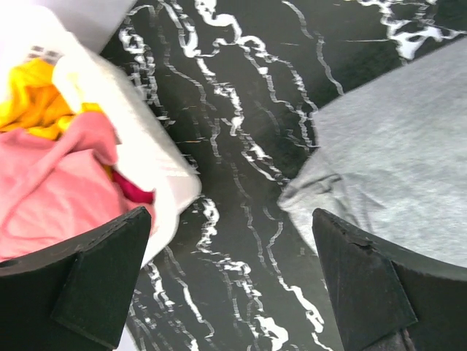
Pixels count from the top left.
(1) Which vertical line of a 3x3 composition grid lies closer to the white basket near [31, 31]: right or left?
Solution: left
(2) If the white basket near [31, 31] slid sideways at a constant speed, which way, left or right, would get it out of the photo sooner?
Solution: left
